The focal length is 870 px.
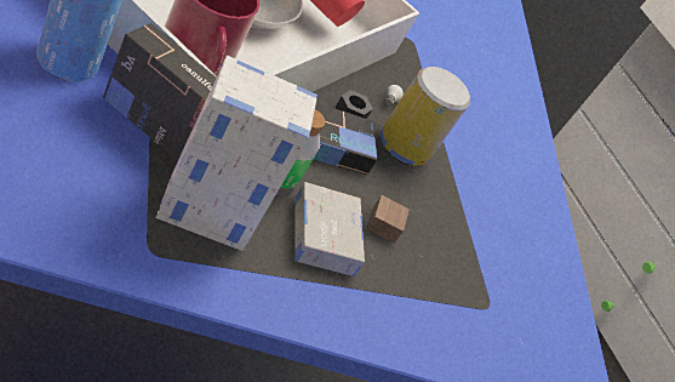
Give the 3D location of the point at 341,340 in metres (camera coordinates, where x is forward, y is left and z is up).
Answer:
(0.870, -0.004, -0.148)

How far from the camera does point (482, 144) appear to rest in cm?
120.8

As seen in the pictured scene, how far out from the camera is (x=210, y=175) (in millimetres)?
824

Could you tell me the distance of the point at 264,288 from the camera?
0.872 meters

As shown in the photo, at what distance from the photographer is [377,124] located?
1132mm

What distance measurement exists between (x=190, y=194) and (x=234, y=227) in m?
0.056

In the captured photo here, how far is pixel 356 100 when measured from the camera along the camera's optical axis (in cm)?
112.3

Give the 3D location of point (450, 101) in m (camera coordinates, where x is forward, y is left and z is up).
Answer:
(1.035, -0.134, 0.107)

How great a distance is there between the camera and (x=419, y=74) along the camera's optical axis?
104.9cm

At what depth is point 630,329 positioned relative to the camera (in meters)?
2.080

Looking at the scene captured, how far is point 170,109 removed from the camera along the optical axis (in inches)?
35.65

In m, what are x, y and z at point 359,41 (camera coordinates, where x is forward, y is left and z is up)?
(1.114, -0.028, 0.191)

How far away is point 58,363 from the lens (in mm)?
1503

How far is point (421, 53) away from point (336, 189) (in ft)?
1.219
